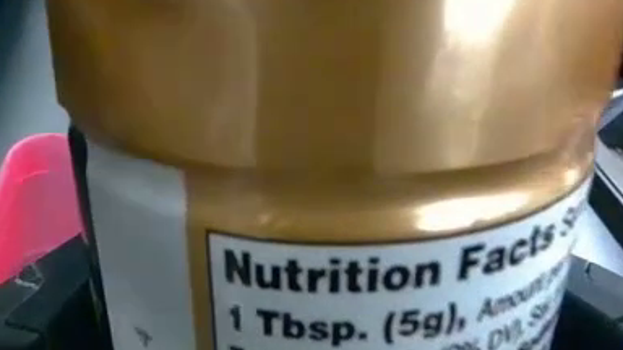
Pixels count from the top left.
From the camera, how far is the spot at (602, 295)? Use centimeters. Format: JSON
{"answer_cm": 7.2}
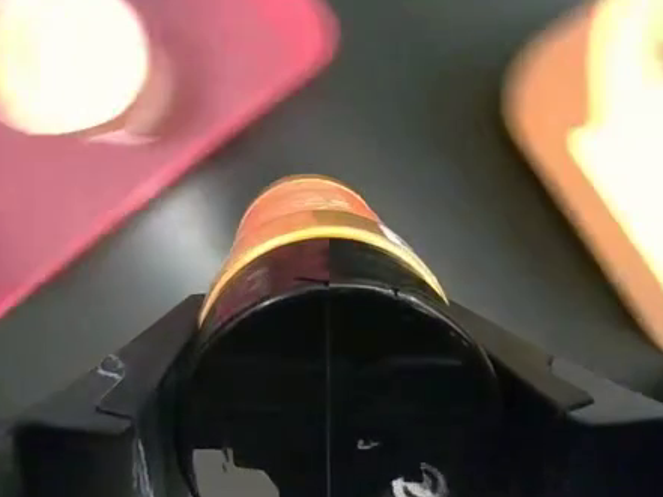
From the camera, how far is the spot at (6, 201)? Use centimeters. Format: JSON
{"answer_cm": 25.4}
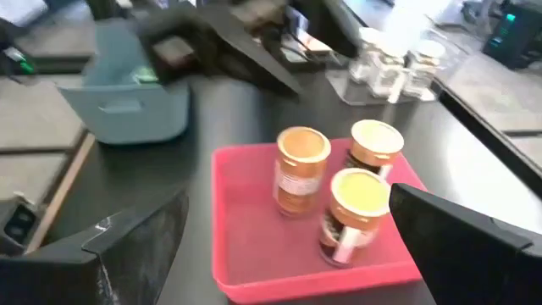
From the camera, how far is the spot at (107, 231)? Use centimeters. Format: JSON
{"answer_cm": 6.7}
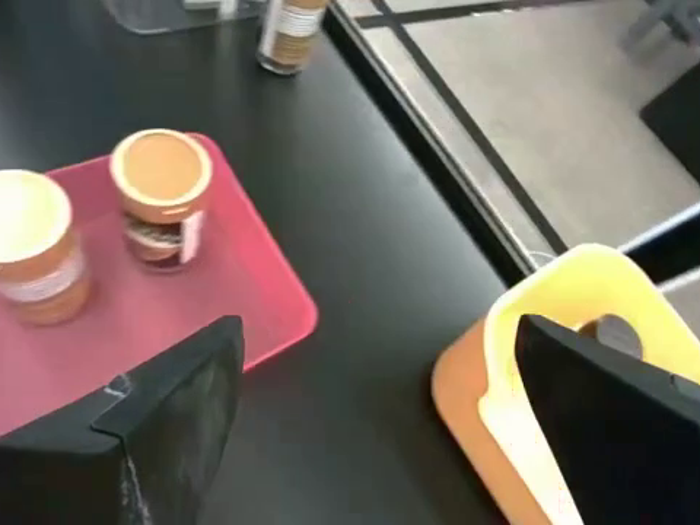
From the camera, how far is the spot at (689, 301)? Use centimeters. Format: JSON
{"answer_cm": 187.6}
